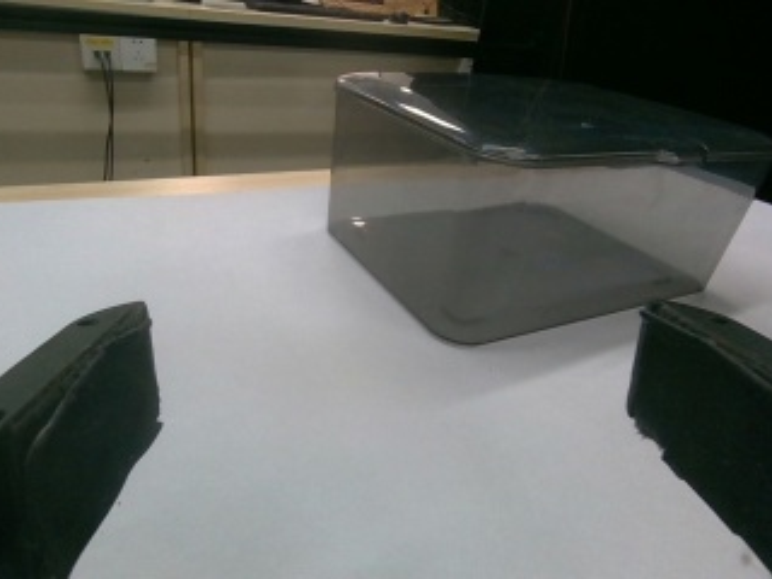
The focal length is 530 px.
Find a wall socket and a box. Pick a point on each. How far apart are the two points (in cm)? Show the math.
Wall socket: at (131, 51), depth ≈ 126.5 cm
Box: at (541, 199), depth ≈ 23.0 cm
Difference in the image plane ≈ 80.5 cm
Depth difference = 126.5 - 23.0 = 103.5 cm
Distance = √(difference in the image plane² + depth difference²) = √(80.5² + 103.5²) = 131.1 cm
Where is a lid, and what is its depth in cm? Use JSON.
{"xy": [522, 121], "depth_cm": 25.8}
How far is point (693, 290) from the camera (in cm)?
34.6
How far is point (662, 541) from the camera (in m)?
0.182
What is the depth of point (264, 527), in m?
0.172
